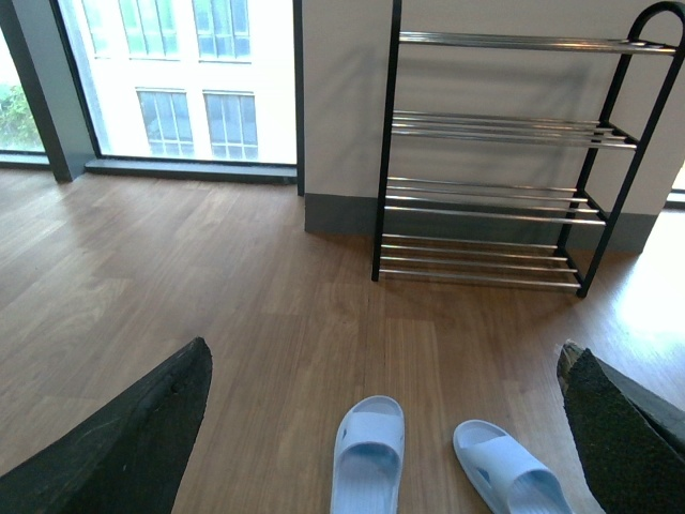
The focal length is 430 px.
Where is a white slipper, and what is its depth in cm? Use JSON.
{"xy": [369, 441], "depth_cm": 58.9}
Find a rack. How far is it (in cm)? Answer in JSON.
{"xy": [562, 208], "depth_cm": 105.3}
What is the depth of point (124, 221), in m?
1.243
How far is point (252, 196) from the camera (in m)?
1.377
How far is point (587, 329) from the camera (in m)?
0.855
